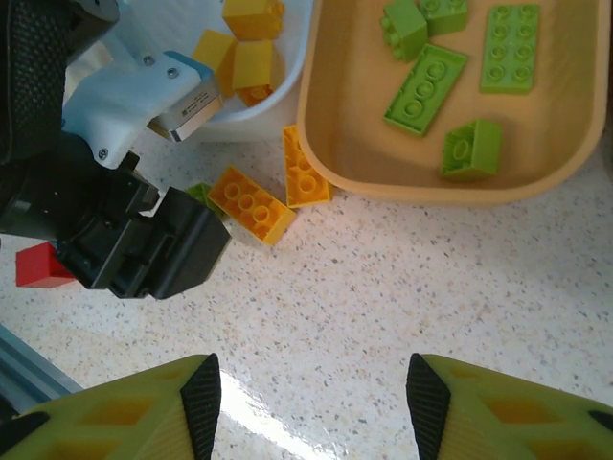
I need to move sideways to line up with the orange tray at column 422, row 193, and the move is 6cm to the right.
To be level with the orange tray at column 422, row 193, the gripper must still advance 12cm.
